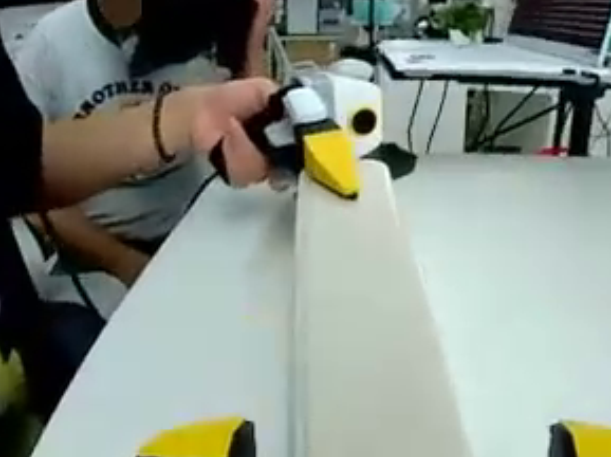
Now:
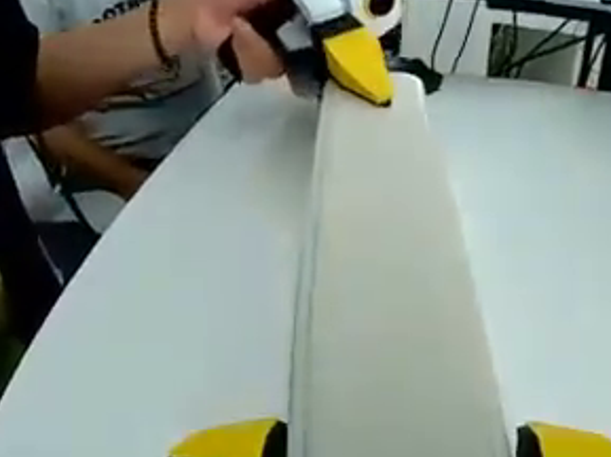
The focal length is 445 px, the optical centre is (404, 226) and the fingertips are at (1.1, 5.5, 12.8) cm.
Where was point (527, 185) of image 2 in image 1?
[499, 260]
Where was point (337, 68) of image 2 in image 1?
[312, 161]
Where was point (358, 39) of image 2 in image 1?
[336, 139]
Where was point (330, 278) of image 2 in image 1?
[319, 362]
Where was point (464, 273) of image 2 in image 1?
[436, 350]
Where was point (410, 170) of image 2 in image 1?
[386, 263]
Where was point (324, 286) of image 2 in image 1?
[314, 370]
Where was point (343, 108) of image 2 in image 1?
[317, 200]
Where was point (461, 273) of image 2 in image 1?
[434, 350]
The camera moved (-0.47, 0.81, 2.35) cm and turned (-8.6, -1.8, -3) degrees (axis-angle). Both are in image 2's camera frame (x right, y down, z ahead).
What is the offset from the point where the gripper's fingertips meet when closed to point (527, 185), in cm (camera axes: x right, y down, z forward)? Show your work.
In image 1: (499, 260)
Lens distortion: too large to triangulate
Estimated depth ~ 27.5 cm
Right of the camera ~ 7.8 cm
Down from the camera ~ -2.6 cm
From the fingertips = (right, down, depth) - fingertips = (7.8, -2.6, 27.5) - (1.1, 5.5, 12.8) = (6.7, -8.1, 14.7) cm
Would the fingertips close on that exact spot? no
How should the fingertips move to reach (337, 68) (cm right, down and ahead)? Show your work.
In image 1: (312, 161)
Lens distortion: too large to triangulate
Estimated depth ~ 23.0 cm
Right of the camera ~ -3.7 cm
Down from the camera ~ -8.6 cm
From the fingertips = (right, down, depth) - fingertips = (-3.7, -8.6, 23.0) - (1.1, 5.5, 12.8) = (-4.8, -14.1, 10.2) cm
Would the fingertips close on that exact spot? no
